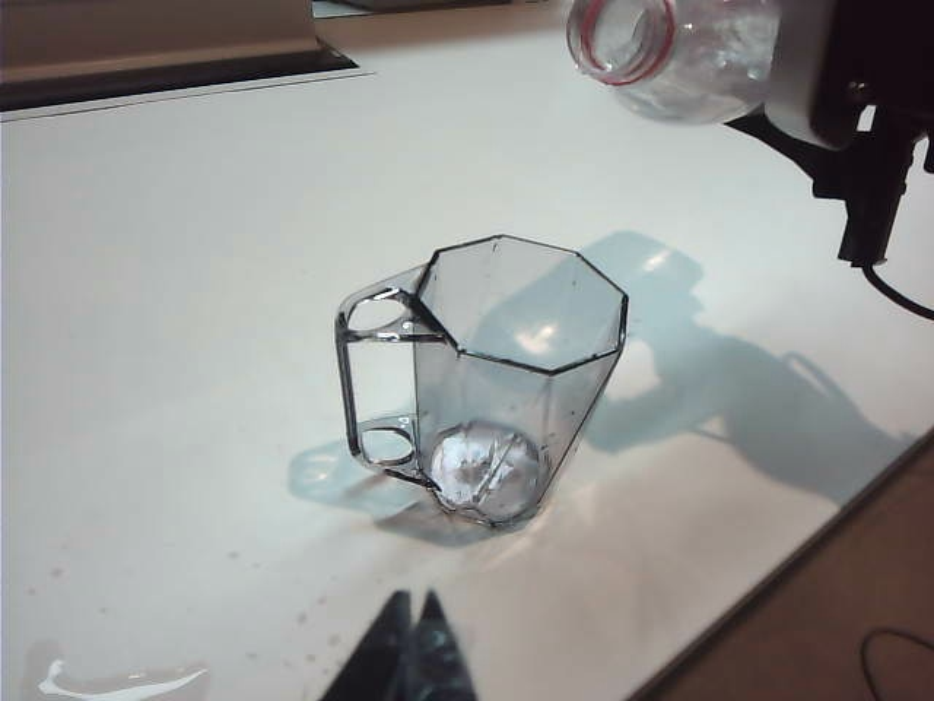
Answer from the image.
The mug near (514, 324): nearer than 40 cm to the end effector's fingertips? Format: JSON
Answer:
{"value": true}
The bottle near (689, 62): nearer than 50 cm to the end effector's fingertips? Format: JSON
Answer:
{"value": true}
